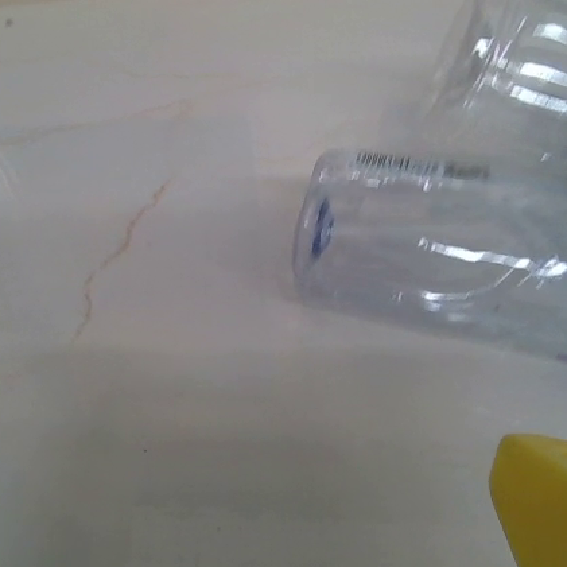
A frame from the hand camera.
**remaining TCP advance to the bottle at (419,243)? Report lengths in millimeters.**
79 millimeters in the pointing direction.

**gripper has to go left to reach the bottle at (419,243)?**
No

